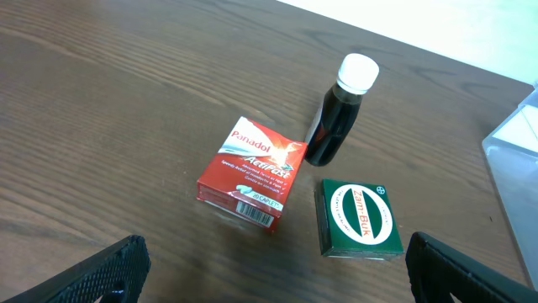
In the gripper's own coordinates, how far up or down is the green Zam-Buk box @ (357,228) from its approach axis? The up/down offset of the green Zam-Buk box @ (357,228) from the tool axis, in the tool frame, is 0.082 m down.
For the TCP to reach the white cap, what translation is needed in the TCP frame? I'd say 0.072 m to the right, 0.036 m up and 0.156 m forward.
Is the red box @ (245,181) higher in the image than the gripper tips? Yes.
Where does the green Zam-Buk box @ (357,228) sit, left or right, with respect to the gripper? That's right.
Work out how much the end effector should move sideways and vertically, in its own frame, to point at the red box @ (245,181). In the end effector's frame, pointing the fingers straight at the red box @ (245,181) calls for a shift of 0.020 m to the left and 0.048 m down.
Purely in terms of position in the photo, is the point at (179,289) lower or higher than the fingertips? In the photo, the point at (179,289) appears lower than the fingertips.
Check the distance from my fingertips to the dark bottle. About 0.171 m straight-line.
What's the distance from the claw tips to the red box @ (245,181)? roughly 0.129 m
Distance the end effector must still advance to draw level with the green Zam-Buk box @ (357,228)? That'd be 0.101 m.
